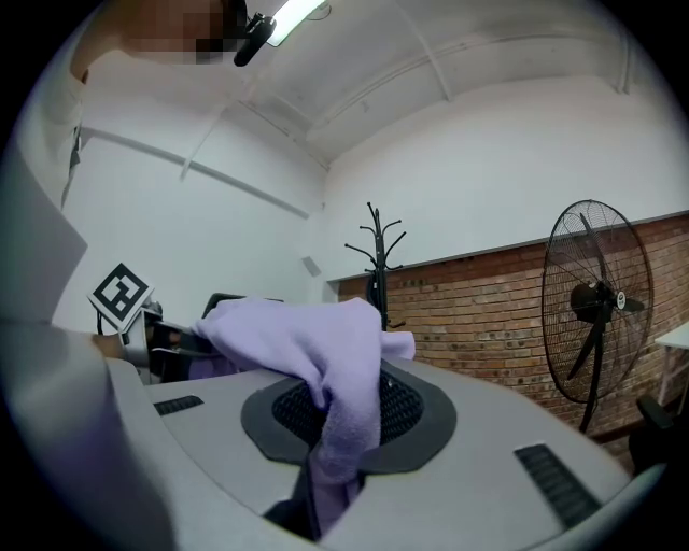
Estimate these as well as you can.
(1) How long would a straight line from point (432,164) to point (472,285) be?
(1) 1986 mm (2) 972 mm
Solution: 2
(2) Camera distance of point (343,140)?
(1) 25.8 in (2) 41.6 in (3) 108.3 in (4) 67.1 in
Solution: 4
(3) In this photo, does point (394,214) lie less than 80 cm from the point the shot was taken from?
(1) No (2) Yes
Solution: 1
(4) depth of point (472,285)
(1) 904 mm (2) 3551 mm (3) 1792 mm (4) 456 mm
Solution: 1
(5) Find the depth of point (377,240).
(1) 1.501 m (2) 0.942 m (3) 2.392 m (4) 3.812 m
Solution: 2
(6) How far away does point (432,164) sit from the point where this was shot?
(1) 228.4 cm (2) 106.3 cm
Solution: 2
